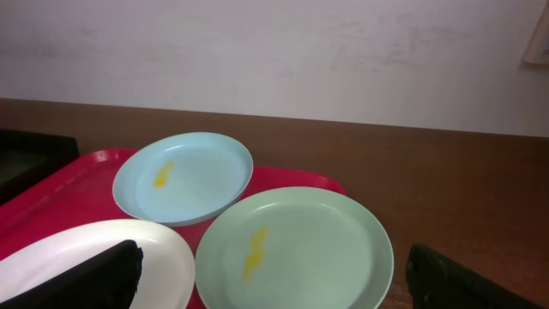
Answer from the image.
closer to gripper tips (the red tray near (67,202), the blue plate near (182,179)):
the blue plate
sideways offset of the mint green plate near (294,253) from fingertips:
2.2 cm right
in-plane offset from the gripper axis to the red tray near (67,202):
27.8 cm left, 14.3 cm down
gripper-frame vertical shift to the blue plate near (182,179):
12.8 cm down
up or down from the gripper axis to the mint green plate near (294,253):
down
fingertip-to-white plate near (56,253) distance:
29.4 cm
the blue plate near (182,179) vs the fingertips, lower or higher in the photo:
higher
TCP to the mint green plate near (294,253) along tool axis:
14.7 cm
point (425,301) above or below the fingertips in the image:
below
